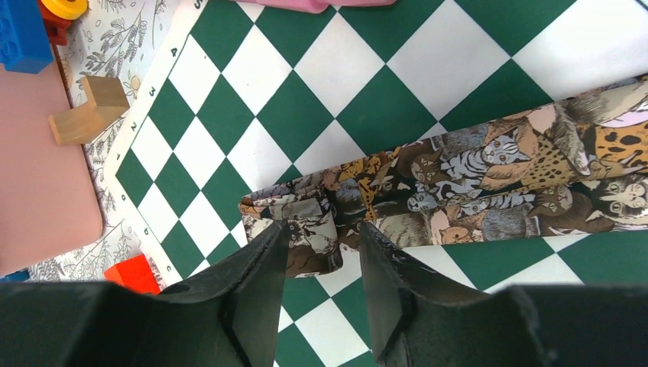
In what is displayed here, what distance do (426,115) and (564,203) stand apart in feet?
0.217

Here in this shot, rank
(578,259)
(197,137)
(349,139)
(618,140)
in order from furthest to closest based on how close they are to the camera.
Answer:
(197,137) > (349,139) > (578,259) > (618,140)

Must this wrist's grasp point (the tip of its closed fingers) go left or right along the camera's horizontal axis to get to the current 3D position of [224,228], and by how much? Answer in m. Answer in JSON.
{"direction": "left", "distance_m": 0.068}

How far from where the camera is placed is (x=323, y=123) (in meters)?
0.177

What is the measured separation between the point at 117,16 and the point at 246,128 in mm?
147

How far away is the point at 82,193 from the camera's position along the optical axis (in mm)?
288

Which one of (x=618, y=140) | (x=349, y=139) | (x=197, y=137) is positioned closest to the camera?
(x=618, y=140)

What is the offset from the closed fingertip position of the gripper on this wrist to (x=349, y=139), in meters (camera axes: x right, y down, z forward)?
(0.015, -0.043, 0.022)

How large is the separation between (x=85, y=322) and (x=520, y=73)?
154 millimetres

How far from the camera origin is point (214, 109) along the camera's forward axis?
0.213m

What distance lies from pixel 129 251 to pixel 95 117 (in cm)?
12.0

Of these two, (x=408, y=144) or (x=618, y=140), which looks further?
(x=408, y=144)

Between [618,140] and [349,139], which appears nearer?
[618,140]

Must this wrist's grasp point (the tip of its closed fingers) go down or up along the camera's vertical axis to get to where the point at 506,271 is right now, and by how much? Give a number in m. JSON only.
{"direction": "down", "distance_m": 0.020}

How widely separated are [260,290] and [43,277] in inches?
18.31

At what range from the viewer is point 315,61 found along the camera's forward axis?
0.172 metres

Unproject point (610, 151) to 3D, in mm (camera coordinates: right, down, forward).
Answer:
(97, -12, 111)

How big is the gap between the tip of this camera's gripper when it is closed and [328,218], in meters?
0.010

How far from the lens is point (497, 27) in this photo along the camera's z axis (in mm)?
132

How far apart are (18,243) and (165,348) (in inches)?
11.34

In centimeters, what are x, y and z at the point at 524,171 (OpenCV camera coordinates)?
(7.6, -0.6, 12.5)

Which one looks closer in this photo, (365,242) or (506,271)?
(365,242)

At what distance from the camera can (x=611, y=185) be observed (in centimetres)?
11.9

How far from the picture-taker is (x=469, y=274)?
155 millimetres

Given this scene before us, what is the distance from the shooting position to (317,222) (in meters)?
0.155

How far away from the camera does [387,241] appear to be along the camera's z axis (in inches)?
4.49

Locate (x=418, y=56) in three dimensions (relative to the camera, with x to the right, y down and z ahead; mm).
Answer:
(42, -59, 148)
